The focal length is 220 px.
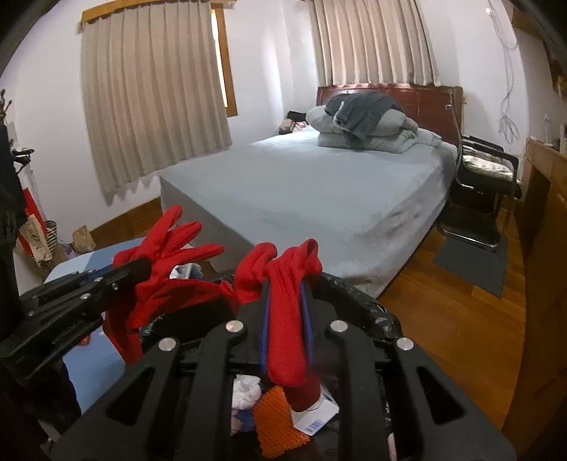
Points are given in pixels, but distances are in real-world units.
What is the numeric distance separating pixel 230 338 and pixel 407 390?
61 millimetres

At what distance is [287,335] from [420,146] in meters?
1.69

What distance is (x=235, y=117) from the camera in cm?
230.5

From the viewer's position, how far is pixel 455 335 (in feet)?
1.91

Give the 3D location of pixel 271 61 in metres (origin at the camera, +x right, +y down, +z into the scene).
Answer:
(-0.186, -2.322, 2.271)

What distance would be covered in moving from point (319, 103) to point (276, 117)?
63.8 centimetres

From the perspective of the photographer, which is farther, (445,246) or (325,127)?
(325,127)

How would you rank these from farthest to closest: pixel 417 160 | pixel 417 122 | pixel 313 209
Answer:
pixel 417 122 → pixel 417 160 → pixel 313 209

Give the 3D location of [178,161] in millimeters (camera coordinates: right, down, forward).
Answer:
(-1113, -745, 1982)

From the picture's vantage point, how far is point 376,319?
21.0 cm

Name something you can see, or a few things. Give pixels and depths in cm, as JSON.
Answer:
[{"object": "bin", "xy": [358, 294], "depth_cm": 25.7}]

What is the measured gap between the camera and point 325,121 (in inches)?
53.51

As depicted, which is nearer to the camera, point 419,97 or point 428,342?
point 428,342

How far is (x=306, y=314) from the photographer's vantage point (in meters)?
0.09

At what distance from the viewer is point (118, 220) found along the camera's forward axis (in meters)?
1.77

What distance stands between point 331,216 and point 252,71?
2639 mm

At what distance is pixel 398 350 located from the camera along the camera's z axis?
0.195ft

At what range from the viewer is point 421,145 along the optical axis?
1.30 m
